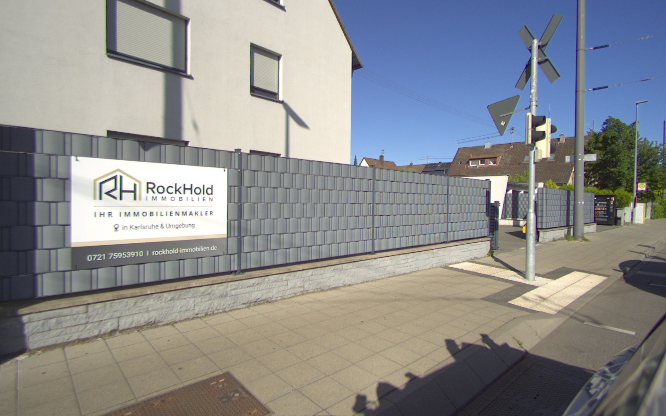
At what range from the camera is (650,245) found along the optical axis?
1192 centimetres

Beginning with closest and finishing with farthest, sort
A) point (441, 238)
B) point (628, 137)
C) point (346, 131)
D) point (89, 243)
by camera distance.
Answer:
point (89, 243) → point (441, 238) → point (346, 131) → point (628, 137)

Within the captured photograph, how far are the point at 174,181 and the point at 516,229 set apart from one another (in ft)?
53.2

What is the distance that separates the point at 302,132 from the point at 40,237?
8739mm

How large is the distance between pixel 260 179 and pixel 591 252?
401 inches

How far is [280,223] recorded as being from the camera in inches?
183

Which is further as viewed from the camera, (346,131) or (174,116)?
(346,131)

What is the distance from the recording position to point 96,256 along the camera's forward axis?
3.22 m

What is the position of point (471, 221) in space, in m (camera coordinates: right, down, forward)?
(3.46, 0.41, 8.34)

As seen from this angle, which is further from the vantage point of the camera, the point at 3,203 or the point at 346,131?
the point at 346,131

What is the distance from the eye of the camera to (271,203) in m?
4.56

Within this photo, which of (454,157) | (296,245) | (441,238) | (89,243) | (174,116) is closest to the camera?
(89,243)

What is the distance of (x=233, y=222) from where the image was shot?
421cm

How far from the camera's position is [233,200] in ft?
13.9

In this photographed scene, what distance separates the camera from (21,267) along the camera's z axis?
2.87 meters

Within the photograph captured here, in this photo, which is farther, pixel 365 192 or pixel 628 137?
pixel 628 137

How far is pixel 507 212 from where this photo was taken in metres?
20.3

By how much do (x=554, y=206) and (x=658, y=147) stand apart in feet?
94.5

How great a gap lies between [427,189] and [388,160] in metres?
65.3

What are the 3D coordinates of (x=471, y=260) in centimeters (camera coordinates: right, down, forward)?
(334, 126, 802)

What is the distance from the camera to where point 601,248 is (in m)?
10.9

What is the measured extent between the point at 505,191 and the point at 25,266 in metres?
21.6

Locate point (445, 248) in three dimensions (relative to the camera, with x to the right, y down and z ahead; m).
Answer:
(2.53, 0.93, 7.44)
